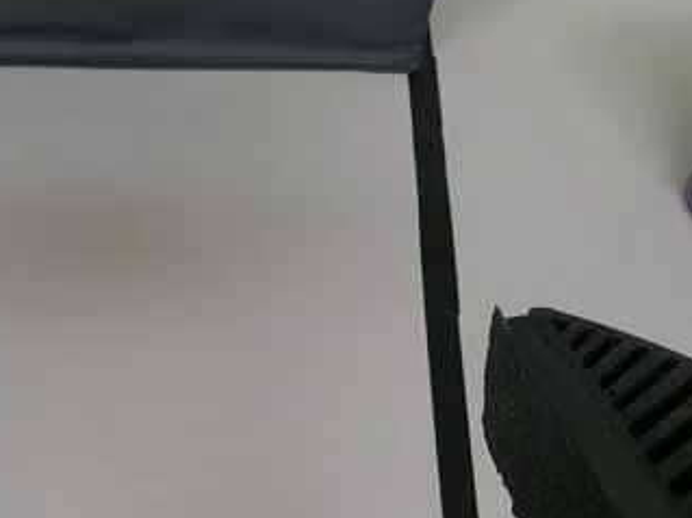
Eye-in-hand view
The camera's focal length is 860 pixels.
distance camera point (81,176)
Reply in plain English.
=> Looks like 49.3 cm.
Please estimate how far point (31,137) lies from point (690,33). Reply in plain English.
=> Roughly 43.3 cm.
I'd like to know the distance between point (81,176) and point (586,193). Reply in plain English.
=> It's about 30.0 cm.
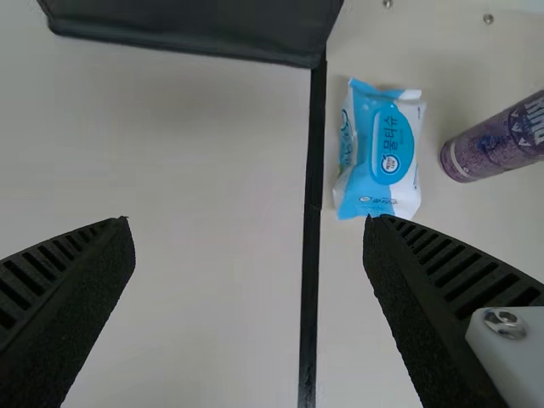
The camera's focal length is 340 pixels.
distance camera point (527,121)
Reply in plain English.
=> Looks like 27.7 cm.
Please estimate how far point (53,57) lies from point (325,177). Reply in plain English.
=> Roughly 31.9 cm.
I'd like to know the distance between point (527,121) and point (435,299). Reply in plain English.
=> It's about 28.4 cm.
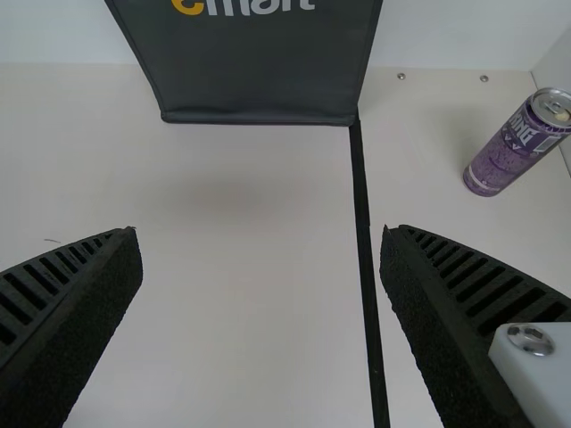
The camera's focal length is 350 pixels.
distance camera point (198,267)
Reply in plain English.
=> Looks like 44.4 cm.
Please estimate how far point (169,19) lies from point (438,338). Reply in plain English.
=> Roughly 43.0 cm.
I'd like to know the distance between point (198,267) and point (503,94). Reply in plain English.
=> It's about 55.7 cm.
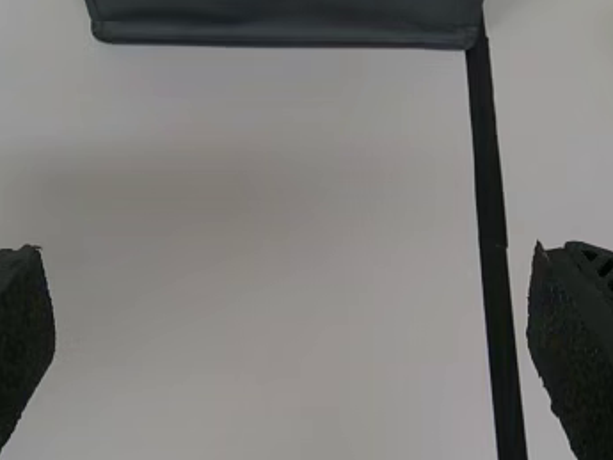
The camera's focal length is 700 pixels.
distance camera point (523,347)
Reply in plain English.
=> Looks like 43.7 cm.
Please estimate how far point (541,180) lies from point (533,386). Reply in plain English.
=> Roughly 14.7 cm.
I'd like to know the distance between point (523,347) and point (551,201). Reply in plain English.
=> It's about 10.8 cm.
